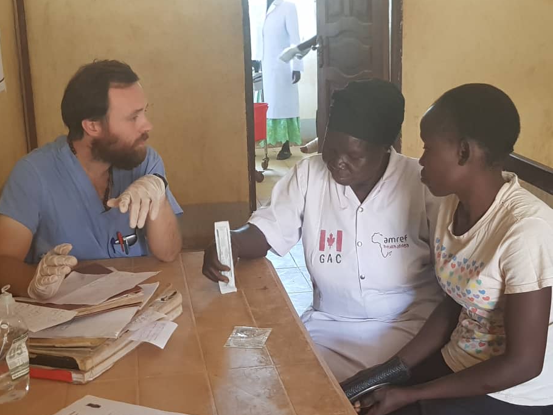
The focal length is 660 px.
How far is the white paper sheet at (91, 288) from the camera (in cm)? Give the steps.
Edges: (39, 301), (158, 272)
Physical span ≈ 28.5 cm
Apparent span = √((158 - 39)² + (301 - 272)²) = 122 px
Distance from the camera = focal length · physical span / apparent span = 660 · 28.5 / 122 = 154.2 cm
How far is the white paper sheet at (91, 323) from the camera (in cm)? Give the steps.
Edges: (29, 336), (137, 312)
Physical span ≈ 22.0 cm
Apparent span = √((137 - 29)² + (336 - 312)²) = 111 px
Distance from the camera = focal length · physical span / apparent span = 660 · 22.0 / 111 = 130.8 cm
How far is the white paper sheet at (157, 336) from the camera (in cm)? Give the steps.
Edges: (131, 334), (172, 334)
Physical span ≈ 8.6 cm
Apparent span = 172 - 131 = 41 px
Distance from the camera = focal length · physical span / apparent span = 660 · 8.6 / 41 = 138.4 cm
